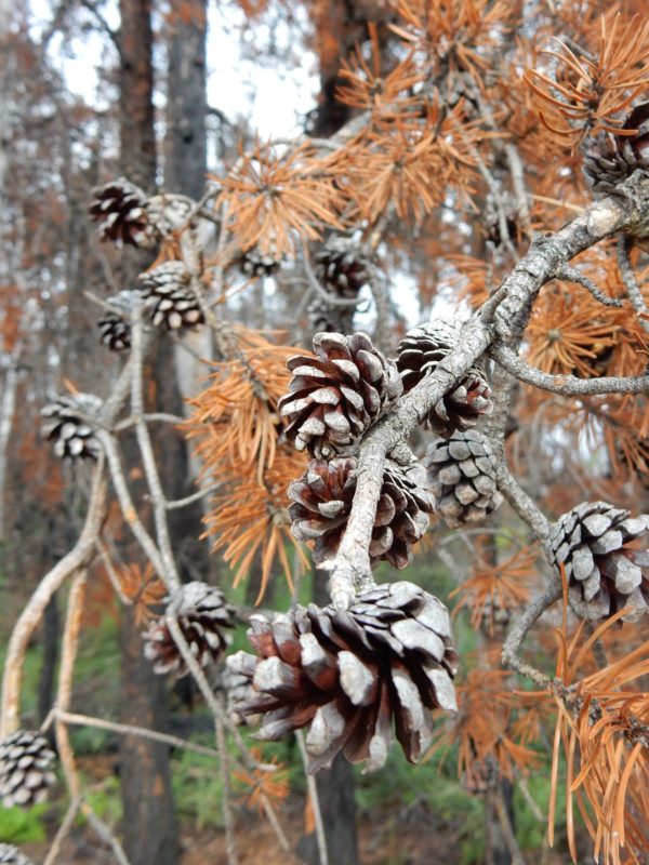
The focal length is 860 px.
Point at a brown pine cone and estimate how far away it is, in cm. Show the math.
Location: (353, 675)
Edge pixels: (236, 707), (457, 655)
Apparent size = √((457 − 236)² + (707 − 655)²) = 227 px
Real size ≈ 4.8 cm
Depth = focal length × real size / apparent size = 860 × 4.8 / 227 = 18.2 cm
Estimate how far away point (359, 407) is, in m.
0.219
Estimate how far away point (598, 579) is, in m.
0.247
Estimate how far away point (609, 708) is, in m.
0.230
